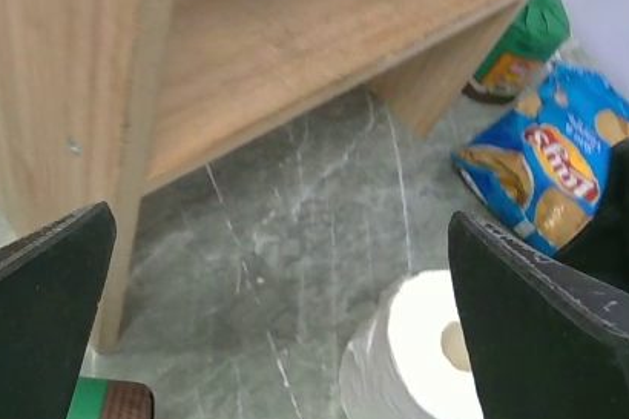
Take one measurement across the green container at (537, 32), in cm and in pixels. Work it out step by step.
Physical size ≈ 13.6 cm
Edges: (487, 101), (560, 2)
Size in pixels = √((560 − 487)² + (101 − 2)²) = 123 px
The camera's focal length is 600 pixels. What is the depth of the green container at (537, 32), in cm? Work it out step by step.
Distance = focal length × physical size ÷ size in pixels = 600 × 13.6 ÷ 123 = 66.3 cm
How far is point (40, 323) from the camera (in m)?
0.11
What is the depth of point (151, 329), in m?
0.45
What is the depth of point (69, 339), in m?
0.12
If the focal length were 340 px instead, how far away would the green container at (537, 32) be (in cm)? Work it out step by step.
Distance = focal length × physical size ÷ size in pixels = 340 × 13.6 ÷ 123 = 37.6 cm
